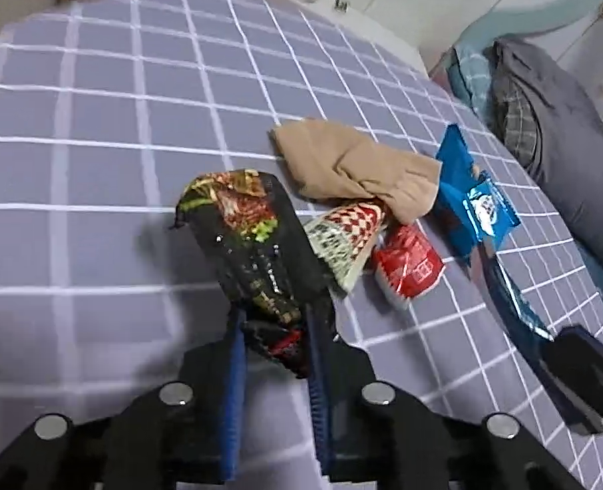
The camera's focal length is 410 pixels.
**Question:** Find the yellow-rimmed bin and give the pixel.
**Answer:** no yellow-rimmed bin visible

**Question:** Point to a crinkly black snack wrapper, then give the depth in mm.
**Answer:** (253, 244), 121 mm

